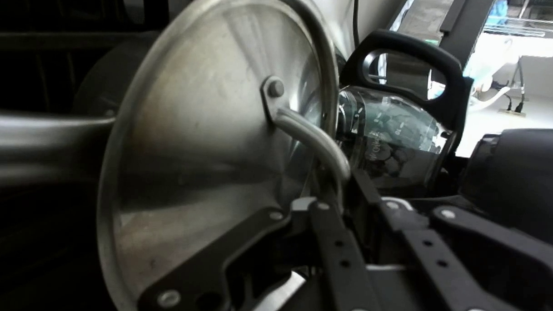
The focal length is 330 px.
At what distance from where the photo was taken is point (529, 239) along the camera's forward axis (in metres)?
0.106

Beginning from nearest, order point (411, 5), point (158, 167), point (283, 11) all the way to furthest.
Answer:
point (158, 167) → point (283, 11) → point (411, 5)

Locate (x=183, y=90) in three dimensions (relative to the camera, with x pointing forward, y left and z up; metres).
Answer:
(0.128, 0.036, 0.025)

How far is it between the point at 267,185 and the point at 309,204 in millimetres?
50

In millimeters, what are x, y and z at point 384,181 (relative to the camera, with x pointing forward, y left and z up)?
(303, -99, -24)

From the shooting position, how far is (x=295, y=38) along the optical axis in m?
0.166

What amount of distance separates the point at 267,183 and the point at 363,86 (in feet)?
0.697

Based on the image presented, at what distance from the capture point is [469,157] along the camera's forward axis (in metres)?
0.304

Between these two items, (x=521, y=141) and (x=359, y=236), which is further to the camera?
(x=521, y=141)

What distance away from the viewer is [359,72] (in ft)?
1.140

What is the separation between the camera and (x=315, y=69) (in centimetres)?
18.7

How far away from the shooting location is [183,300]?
0.272ft

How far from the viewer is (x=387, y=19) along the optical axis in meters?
0.545

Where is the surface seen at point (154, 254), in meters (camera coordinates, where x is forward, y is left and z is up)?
(0.138, 0.051, -0.041)

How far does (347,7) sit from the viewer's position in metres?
0.459

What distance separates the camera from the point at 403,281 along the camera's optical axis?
0.091 metres

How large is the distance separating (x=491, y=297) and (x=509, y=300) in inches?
1.43

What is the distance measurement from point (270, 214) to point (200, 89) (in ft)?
0.187

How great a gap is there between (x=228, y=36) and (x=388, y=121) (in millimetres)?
217

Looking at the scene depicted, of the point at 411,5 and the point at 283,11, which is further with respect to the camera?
the point at 411,5

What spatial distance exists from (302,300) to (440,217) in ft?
0.208

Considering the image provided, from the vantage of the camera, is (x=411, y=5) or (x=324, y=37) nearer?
(x=324, y=37)

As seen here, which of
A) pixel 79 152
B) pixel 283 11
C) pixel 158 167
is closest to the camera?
pixel 79 152
